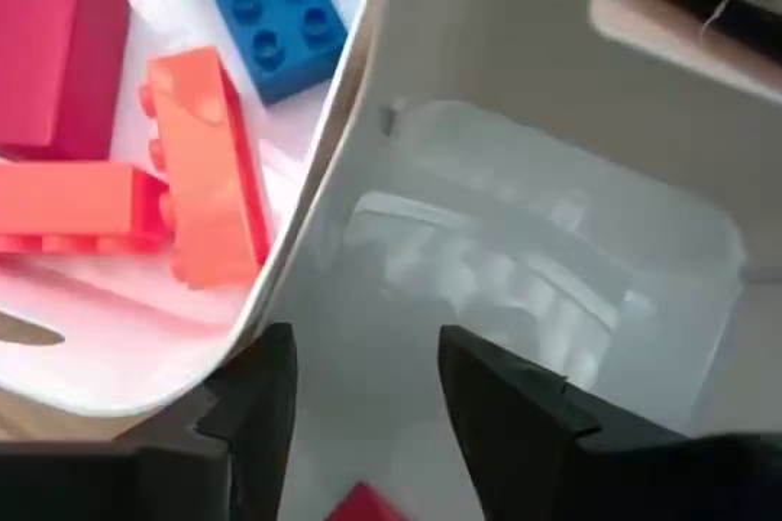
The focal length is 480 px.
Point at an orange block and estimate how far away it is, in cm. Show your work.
Position in the image: (12, 207)
Edge pixels: (36, 164), (36, 251)
Apparent size = 251 − 164 = 87 px
Real size ≈ 2.3 cm
Distance = focal length × real size / apparent size = 480 × 2.3 / 87 = 12.7 cm
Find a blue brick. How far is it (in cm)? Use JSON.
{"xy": [288, 31], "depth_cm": 14.0}
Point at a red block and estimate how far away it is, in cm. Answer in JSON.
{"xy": [45, 60], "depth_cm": 13.1}
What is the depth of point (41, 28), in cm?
13.1
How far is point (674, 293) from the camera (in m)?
0.152
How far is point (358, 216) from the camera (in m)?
0.154
